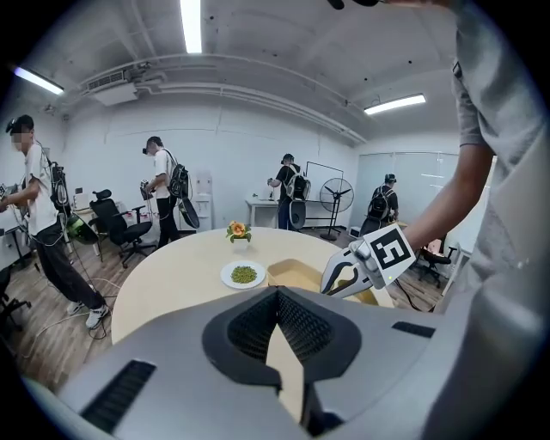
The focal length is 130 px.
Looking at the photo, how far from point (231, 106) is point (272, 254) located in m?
3.156

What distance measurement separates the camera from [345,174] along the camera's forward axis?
3.508 meters

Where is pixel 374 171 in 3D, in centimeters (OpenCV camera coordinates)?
(272.3, -139.1, 291.7)

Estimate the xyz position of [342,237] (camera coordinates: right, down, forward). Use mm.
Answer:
(1757, 401, 3136)

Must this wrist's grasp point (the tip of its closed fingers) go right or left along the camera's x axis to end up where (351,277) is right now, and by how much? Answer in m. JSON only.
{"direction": "right", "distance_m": 0.302}

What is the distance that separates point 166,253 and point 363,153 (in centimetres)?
462.9

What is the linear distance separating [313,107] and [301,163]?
4.562 ft

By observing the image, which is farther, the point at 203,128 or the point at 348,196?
the point at 348,196

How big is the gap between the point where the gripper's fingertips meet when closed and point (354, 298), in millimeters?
397

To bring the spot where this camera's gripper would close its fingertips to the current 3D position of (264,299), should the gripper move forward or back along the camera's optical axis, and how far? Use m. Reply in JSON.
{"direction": "back", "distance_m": 0.027}

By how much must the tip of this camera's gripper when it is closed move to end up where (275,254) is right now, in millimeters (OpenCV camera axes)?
(-4, 100, 490)

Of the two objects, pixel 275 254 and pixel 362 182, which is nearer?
pixel 275 254

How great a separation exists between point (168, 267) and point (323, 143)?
3.935 meters

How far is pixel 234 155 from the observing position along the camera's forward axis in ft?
8.082

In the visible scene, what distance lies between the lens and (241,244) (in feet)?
1.888

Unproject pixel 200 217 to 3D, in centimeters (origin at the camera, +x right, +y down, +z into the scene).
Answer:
(-148.8, -8.8, 241.4)

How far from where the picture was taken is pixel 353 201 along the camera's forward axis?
3.672 metres

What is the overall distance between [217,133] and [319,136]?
251.0cm

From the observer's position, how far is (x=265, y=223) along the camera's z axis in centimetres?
297.5

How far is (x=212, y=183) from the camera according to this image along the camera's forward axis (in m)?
2.463

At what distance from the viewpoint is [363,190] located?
3283mm

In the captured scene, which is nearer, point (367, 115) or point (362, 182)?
point (367, 115)

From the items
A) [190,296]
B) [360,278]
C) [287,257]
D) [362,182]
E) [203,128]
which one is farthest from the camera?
[362,182]

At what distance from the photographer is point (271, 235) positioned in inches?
32.15

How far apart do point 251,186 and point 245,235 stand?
7.855ft

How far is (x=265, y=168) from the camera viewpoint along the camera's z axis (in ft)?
9.103

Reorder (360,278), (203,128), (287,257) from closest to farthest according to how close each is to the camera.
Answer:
(360,278)
(287,257)
(203,128)
